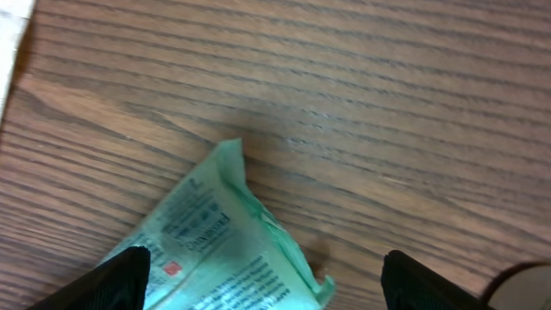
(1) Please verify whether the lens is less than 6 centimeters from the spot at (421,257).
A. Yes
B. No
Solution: B. No
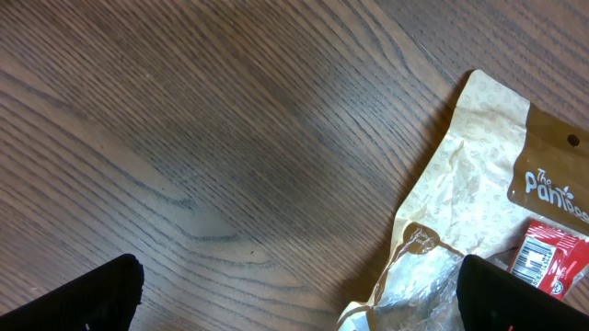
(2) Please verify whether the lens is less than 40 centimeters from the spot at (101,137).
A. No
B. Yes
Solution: B. Yes
